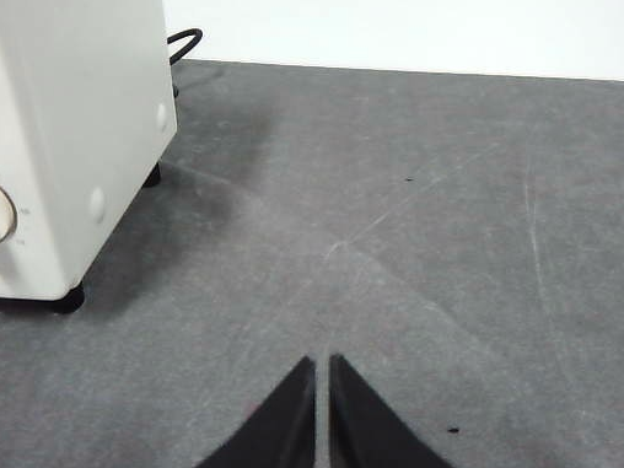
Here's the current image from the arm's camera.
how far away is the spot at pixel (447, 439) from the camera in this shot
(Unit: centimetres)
roughly 24 centimetres

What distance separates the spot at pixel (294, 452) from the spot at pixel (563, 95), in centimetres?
roughly 65 centimetres

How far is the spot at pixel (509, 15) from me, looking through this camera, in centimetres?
roughly 64 centimetres

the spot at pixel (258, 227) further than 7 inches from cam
yep

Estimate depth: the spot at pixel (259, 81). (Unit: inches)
roughly 25 inches

